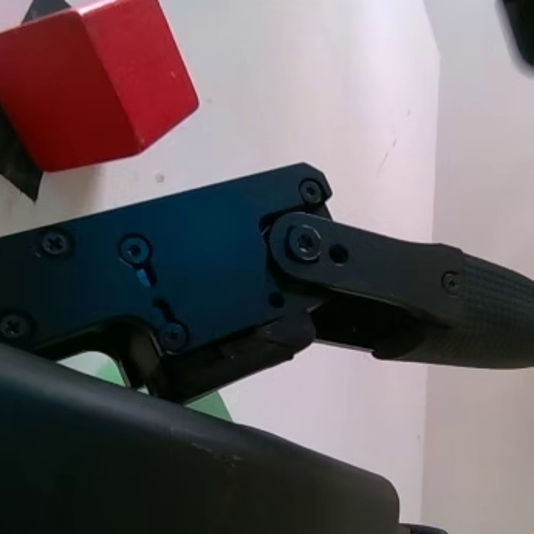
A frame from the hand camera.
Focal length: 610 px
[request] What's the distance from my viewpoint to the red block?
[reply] around 19.5 centimetres
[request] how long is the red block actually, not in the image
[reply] around 6.5 centimetres
